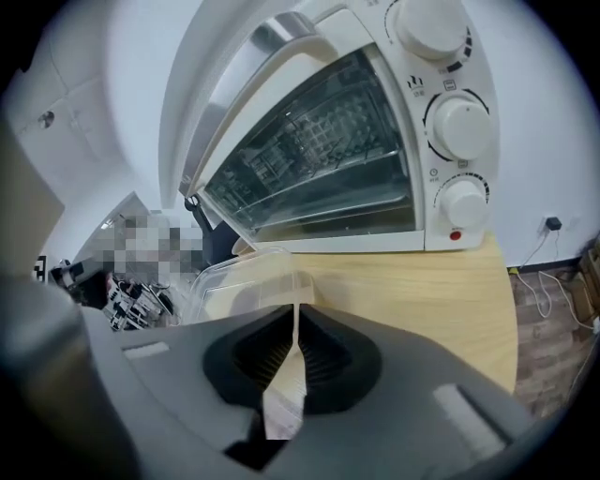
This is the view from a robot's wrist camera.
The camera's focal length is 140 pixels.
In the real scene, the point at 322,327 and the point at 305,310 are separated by 2.4 cm, point to point.
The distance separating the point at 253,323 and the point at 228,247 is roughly 88.7 cm.
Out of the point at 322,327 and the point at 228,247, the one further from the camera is the point at 228,247.
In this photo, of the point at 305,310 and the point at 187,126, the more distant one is the point at 187,126.
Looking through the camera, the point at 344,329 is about 6.9 cm away.
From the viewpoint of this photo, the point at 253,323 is 7.2 cm away.
